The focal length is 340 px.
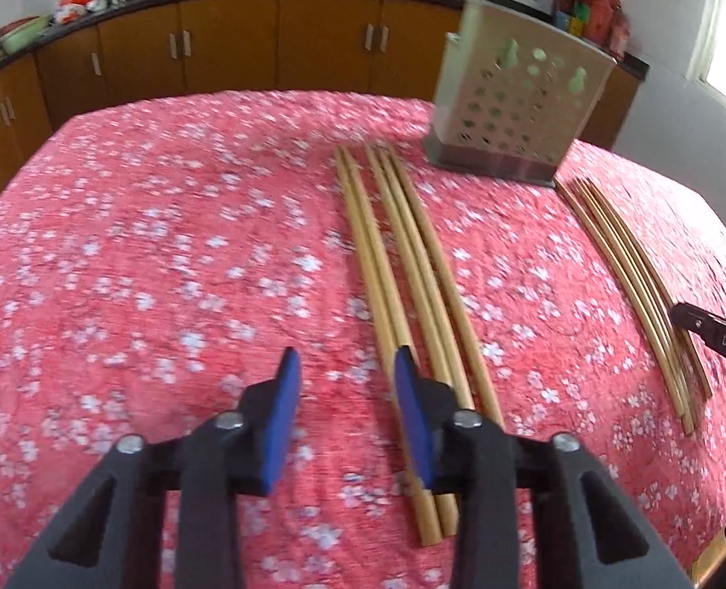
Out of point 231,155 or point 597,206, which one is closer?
point 231,155

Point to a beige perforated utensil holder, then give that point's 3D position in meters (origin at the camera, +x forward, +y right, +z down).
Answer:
(514, 97), at (0.202, 0.115, -0.144)

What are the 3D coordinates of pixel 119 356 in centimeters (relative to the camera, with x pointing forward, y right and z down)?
(12.7, -11.4, 3.1)

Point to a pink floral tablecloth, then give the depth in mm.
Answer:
[130, 245], 167 mm

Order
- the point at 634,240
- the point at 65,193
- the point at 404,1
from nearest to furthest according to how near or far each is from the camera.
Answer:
the point at 65,193 → the point at 634,240 → the point at 404,1

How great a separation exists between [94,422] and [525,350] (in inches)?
8.36

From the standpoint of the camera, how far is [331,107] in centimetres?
30.1

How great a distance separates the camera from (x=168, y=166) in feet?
0.715

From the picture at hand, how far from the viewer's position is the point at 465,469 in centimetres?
6.7

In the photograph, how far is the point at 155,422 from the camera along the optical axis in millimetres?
115

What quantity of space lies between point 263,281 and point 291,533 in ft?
0.392

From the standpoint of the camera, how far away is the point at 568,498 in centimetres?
5.1

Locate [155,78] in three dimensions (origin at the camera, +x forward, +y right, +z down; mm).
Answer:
(940, -814, -844)

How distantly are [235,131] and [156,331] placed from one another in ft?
0.650

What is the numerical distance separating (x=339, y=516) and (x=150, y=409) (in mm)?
89

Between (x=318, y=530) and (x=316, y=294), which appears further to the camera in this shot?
(x=316, y=294)

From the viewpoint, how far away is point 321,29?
94.5 centimetres

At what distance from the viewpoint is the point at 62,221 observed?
0.169 meters

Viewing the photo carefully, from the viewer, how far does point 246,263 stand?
17.2cm
